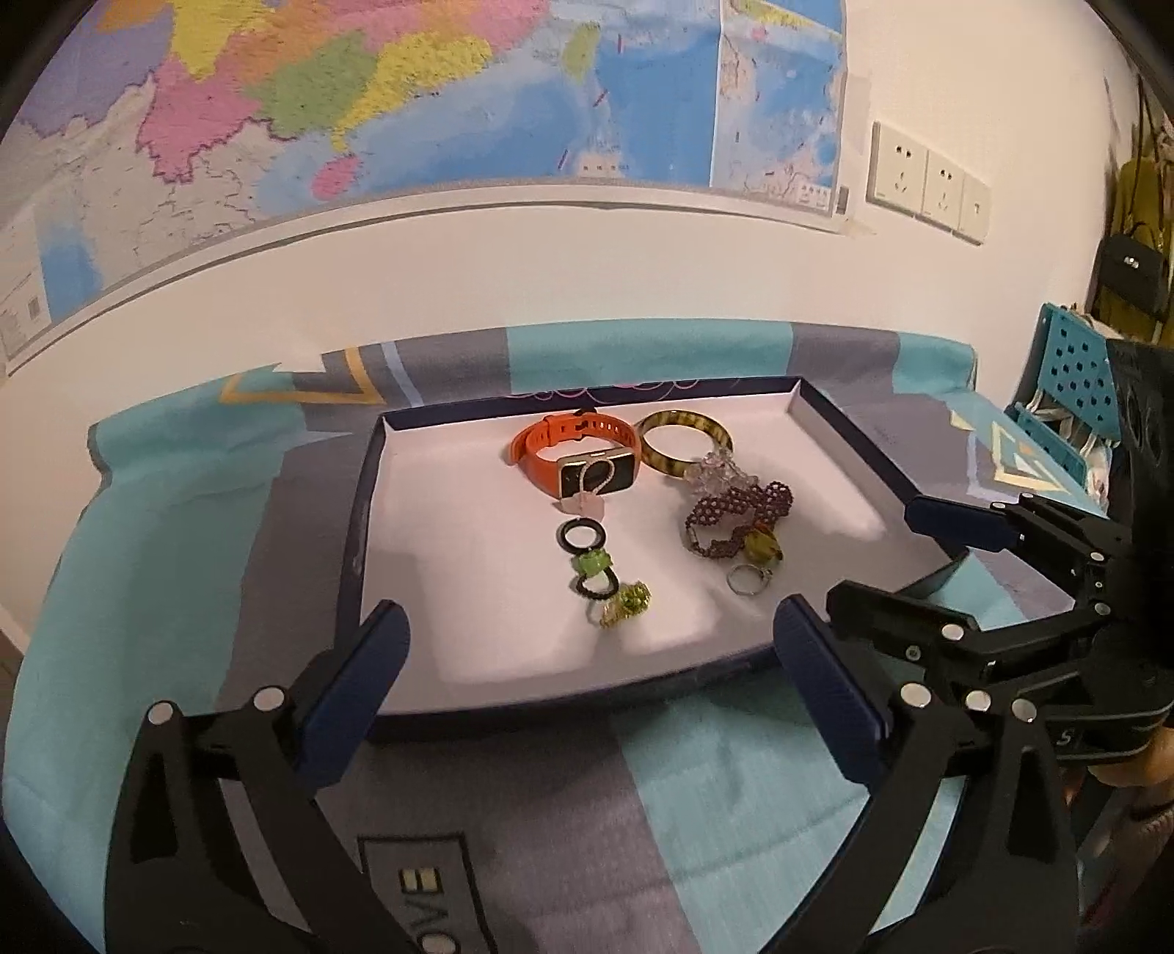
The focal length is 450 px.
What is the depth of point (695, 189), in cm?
29.5
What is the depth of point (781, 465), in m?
0.276
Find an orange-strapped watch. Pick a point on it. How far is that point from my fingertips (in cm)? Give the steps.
Where the fingertips would meet: at (589, 591), depth ≈ 13.1 cm
Orange-strapped watch: at (601, 472), depth ≈ 23.5 cm
Forward = object depth − fingertip depth = 23.5 − 13.1 = 10.4 cm
Right of the fingertips ≈ 0.6 cm
Down from the fingertips ≈ -3.6 cm
Distance = √(forward² + right² + down²) = √(10.4² + 0.6² + (-3.6)²) = 11.0 cm
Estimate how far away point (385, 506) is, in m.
0.230
